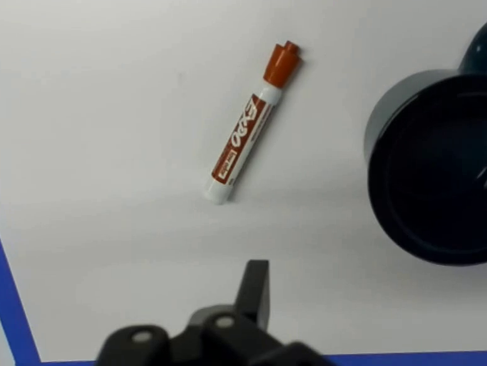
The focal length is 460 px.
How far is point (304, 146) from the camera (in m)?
0.328
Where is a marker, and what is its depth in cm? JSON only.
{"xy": [283, 62], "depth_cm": 29.6}
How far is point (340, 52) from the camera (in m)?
0.302
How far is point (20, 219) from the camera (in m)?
0.358
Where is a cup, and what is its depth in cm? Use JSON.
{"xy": [469, 156], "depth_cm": 29.0}
